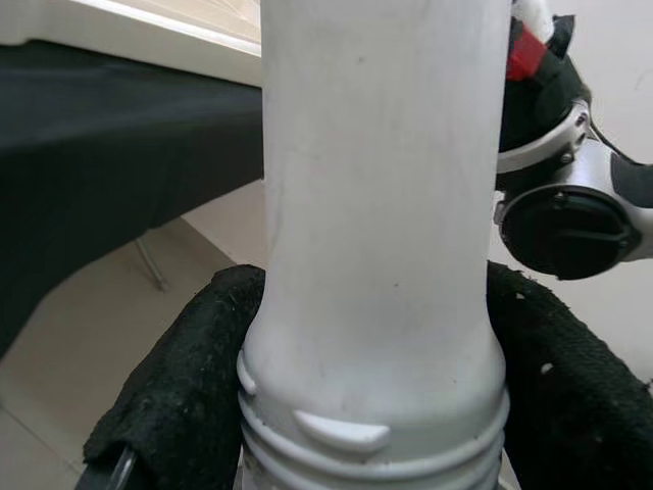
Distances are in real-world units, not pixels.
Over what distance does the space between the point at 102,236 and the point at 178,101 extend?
0.125m

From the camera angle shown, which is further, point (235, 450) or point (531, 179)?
point (531, 179)

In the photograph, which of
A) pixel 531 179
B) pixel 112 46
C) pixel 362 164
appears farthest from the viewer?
pixel 112 46

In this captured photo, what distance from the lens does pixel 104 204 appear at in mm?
244

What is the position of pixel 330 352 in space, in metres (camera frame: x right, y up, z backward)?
(0.000, -0.016, -0.060)

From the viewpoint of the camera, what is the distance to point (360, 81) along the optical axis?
5.5 centimetres

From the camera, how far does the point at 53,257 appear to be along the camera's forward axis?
0.750 ft

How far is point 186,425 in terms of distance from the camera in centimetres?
5.5

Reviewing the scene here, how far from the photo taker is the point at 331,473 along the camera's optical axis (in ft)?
0.192

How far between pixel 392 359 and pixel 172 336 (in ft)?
0.112

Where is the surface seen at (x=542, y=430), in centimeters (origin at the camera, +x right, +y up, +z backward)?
(3.2, -2.8, -6.3)

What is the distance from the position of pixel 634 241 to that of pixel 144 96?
1.059 ft

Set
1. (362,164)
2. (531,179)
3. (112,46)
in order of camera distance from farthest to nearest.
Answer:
(112,46) → (531,179) → (362,164)

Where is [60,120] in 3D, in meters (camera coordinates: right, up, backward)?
(-0.152, 0.070, -0.233)

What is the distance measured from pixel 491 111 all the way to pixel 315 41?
0.089ft

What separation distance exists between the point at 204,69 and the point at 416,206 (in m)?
0.371

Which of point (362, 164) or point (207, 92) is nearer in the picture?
point (362, 164)

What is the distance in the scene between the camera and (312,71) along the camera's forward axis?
5.7cm

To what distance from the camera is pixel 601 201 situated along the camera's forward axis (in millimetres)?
211

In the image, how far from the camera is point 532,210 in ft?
0.738

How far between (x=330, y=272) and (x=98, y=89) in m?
0.284

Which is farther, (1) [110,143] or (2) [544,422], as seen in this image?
(1) [110,143]

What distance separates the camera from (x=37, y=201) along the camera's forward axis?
0.207 metres
